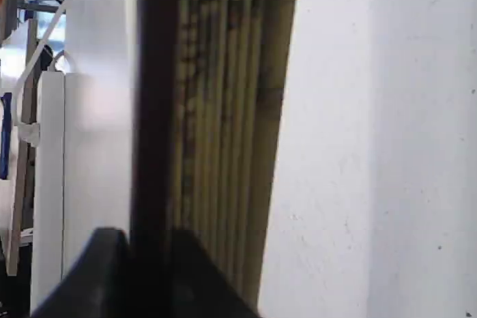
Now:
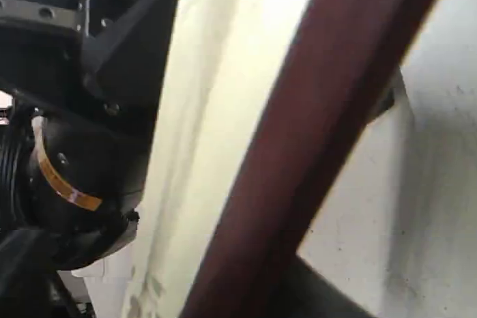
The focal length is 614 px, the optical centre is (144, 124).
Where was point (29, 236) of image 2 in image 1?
on the gripper
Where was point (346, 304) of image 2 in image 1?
on the gripper
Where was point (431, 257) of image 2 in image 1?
out of view
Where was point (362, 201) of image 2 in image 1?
hidden
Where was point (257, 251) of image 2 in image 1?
on the gripper
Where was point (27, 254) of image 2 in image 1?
on the gripper
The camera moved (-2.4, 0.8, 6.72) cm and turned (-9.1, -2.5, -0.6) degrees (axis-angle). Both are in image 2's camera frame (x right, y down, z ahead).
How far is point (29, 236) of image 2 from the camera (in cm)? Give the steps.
In image 1: it moves with the camera, so can't triangulate
Depth by eye ≈ 11.1 cm
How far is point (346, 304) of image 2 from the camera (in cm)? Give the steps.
In image 1: it moves with the camera, so can't triangulate
Depth by eye ≈ 8.7 cm
